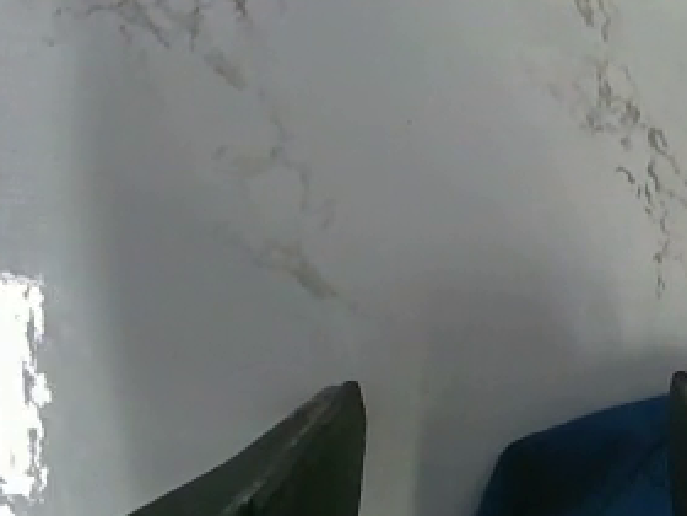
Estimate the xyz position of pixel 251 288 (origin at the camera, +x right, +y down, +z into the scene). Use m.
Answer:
(-0.013, 0.005, 0.148)

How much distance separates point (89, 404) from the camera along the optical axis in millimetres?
148

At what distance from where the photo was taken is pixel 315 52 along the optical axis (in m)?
0.14

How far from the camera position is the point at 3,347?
14.5 centimetres

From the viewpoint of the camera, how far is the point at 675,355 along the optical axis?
160mm

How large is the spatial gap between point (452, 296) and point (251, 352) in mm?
32

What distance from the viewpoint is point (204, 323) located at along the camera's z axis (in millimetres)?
148

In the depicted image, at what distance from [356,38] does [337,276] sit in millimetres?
36

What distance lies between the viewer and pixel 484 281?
0.15 meters

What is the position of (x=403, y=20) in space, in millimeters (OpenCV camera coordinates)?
(9, -35, 145)

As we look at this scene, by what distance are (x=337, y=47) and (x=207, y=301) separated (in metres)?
0.04

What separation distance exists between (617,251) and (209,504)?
8.5 cm

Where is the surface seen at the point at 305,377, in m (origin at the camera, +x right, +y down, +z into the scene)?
(-0.005, 0.018, 0.151)

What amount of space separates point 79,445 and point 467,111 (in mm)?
76

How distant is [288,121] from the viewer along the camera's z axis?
0.14 m

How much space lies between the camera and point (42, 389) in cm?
14.6

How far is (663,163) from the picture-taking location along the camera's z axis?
15.4cm

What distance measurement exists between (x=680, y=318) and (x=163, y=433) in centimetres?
8.6
